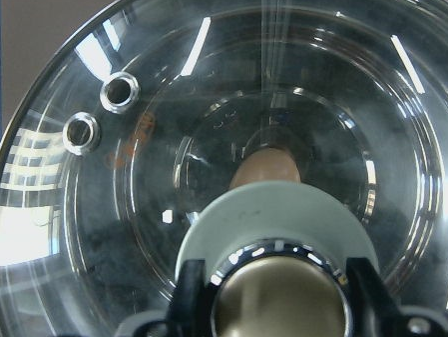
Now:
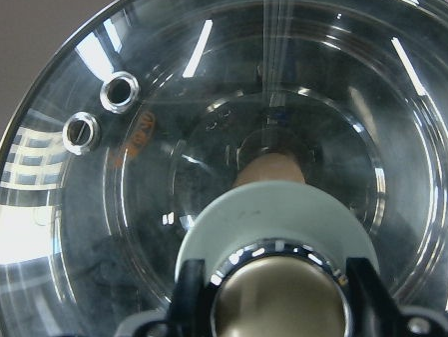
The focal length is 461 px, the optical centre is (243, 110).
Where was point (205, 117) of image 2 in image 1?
[207, 117]
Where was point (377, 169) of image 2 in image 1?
[368, 163]
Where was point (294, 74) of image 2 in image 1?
[289, 76]
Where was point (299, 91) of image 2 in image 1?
[295, 90]
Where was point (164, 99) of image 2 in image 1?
[169, 99]
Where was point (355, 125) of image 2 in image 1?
[346, 123]
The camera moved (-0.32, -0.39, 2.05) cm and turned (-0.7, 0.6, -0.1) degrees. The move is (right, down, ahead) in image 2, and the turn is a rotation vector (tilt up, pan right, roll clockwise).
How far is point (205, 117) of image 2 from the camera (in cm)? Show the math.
In image 1: (207, 117)
Lens distortion: small
With the camera's turn undone = (207, 117) rotated by (0.7, -0.6, 0.1) degrees = (202, 111)
Shift in y = 111 - 117 = -6 px, too small to triangulate
Estimated depth ≈ 24.9 cm
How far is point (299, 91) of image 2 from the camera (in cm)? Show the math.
In image 1: (295, 90)
Lens distortion: small
With the camera's turn undone = (295, 90) rotated by (0.7, -0.6, 0.1) degrees = (290, 84)
Shift in x = 290 - 299 = -9 px, too small to triangulate
Estimated depth ≈ 24.8 cm
